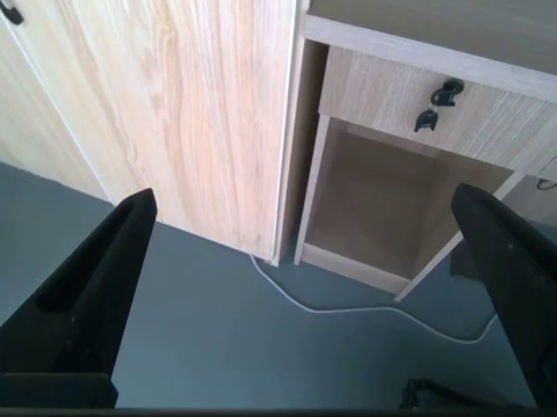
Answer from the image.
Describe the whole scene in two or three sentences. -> Light wood-grain cabinet panels fill the upper left, and to the right is a unit with a drawer over an empty open compartment. A pale cable curves across the blue-grey floor below. Dark gripper fingers come in from the left and right edges.
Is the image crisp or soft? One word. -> Soft
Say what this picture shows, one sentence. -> A tilted wrist-camera view of light wood-grain furniture, with a drawer above an open compartment, standing on a grey floor between two dark gripper fingers.
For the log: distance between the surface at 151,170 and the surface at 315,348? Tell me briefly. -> Around 21.5 in, point to point.
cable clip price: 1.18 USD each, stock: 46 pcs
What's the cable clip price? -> 1.18 USD each
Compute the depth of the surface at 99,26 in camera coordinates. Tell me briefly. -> 18.9 in from the camera.
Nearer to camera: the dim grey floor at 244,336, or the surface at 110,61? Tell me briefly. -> The surface at 110,61 is closer to the camera.
